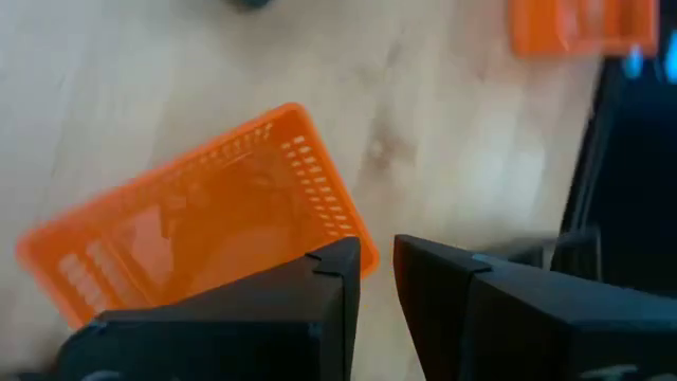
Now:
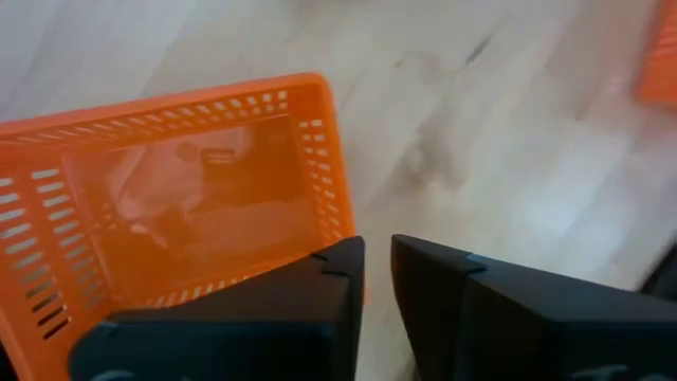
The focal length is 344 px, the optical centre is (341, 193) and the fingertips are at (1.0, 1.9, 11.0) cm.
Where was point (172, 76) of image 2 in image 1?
[171, 141]
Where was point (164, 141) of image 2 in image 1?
[175, 195]
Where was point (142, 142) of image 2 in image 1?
[158, 200]
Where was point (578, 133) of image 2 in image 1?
[485, 94]
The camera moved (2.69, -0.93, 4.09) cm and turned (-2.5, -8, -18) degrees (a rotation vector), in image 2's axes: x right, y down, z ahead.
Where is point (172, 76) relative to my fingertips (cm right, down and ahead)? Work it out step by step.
In image 1: (171, 141)
Lens distortion: small
With the camera's turn undone = (171, 141) rotated by (2.5, 8, 18) degrees = (250, 88)
Shift in x = 250 - 172 = 78 px
Pixels from centre = 250 - 341 = -91 px
Depth = (focal length * move right - pixels from centre * move ahead) / shift = (344 * 2.69 - (-91) * 4.09) / 78 = (925.36 - (-372.19)) / 78 = 1297.55 / 78 = 16.6 cm
Right of the camera = (x - centre x) * depth / focal length = (172 - 341) * 16.6 / 344 = -8.2 cm
Down from the camera = (y - centre y) * depth / focal length = (76 - 193) * 16.6 / 344 = -5.6 cm
Offset = (right, down, depth) - fingertips = (-8.2, -5.6, 16.6) - (1.0, 1.9, 11.0) = (-9.2, -7.5, 5.6) cm
Between the fingers? no
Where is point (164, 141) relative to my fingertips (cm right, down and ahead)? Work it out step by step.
In image 1: (175, 195)
Lens distortion: small
With the camera's turn undone = (175, 195) rotated by (2.5, 8, 18) degrees = (239, 139)
Shift in x = 239 - 164 = 75 px
Pixels from centre = 239 - 341 = -102 px
Depth = (focal length * move right - pixels from centre * move ahead) / shift = (344 * 2.69 - (-102) * 4.09) / 75 = (925.36 - (-417.18)) / 75 = 1342.54 / 75 = 17.9 cm
Right of the camera = (x - centre x) * depth / focal length = (164 - 341) * 17.9 / 344 = -9.2 cm
Down from the camera = (y - centre y) * depth / focal length = (141 - 193) * 17.9 / 344 = -2.7 cm
Offset = (right, down, depth) - fingertips = (-9.2, -2.7, 17.9) - (1.0, 1.9, 11.0) = (-10.2, -4.6, 6.9) cm
Between the fingers? no
